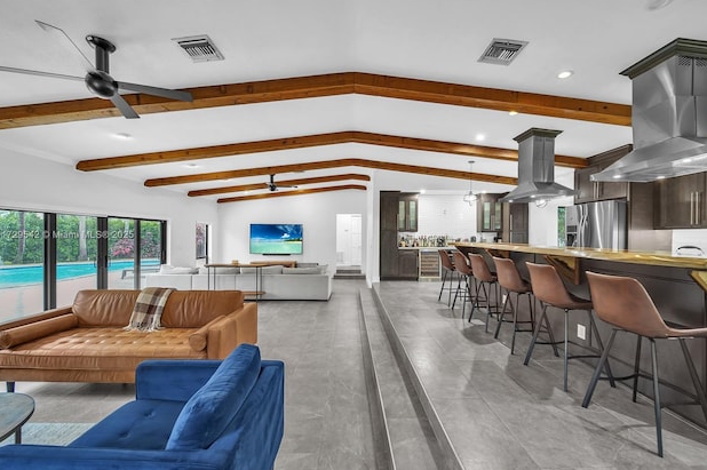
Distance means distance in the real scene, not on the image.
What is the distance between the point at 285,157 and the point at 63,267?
390cm

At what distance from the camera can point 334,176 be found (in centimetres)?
923

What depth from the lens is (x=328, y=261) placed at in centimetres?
1112

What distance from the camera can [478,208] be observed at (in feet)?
29.8

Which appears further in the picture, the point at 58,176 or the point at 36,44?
the point at 58,176

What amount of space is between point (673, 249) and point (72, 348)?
25.1 ft

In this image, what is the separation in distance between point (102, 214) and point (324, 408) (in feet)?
18.1

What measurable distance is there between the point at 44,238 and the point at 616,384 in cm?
684

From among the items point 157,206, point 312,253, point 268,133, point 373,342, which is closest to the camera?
point 373,342

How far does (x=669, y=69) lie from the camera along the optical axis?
2751 millimetres

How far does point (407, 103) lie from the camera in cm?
426

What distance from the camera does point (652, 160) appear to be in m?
2.82

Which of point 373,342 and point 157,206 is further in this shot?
point 157,206

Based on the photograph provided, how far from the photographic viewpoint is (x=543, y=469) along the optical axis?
5.38ft

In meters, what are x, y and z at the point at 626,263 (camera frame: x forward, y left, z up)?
(2.65, -2.07, -0.22)

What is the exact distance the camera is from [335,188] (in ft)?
36.3

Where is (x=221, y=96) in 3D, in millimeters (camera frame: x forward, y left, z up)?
(3381, 1273, 1335)

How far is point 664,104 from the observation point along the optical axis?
2.84 meters

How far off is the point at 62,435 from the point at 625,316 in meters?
3.72

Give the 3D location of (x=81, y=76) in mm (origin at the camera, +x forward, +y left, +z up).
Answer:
(2934, 2272, 1331)

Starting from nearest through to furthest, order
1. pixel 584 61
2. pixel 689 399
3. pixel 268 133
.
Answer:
1. pixel 689 399
2. pixel 584 61
3. pixel 268 133

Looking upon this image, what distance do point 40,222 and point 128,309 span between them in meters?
2.51

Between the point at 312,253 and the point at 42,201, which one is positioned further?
the point at 312,253
